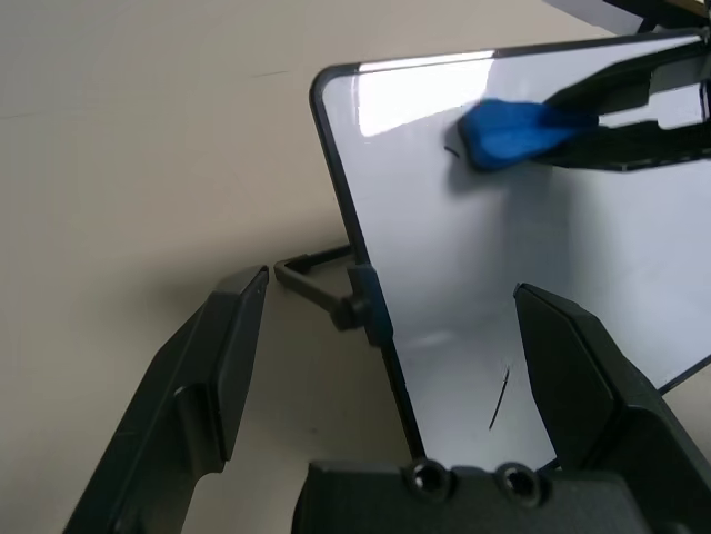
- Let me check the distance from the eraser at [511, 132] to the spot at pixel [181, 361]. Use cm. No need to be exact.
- about 16 centimetres
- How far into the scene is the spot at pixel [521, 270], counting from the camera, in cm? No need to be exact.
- about 20 centimetres
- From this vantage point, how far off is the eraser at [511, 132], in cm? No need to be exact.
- about 18 centimetres
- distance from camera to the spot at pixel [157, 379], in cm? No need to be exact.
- about 8 centimetres
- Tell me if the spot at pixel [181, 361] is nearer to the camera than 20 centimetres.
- yep
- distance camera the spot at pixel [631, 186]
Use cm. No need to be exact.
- about 24 centimetres
